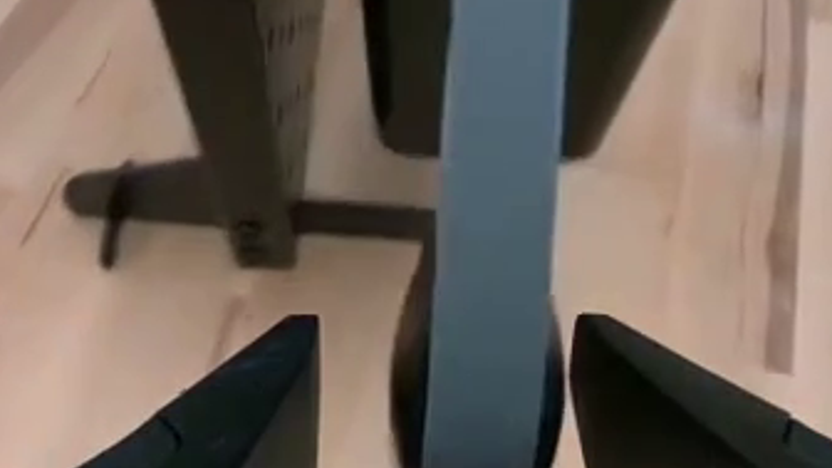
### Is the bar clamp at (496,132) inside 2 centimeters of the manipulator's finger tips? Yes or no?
no

